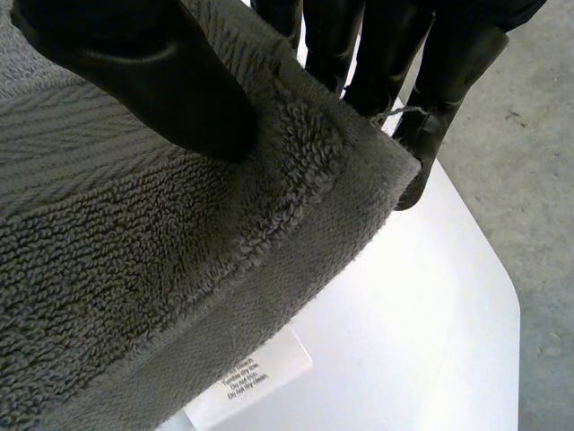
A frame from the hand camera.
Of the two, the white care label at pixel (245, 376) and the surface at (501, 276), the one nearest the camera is the white care label at pixel (245, 376).
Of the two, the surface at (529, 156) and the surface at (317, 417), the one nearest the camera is the surface at (317, 417).
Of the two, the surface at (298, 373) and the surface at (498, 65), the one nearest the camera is the surface at (298, 373).
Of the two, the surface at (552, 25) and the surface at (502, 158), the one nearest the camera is the surface at (552, 25).
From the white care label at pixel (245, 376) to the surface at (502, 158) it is 46.3 centimeters.
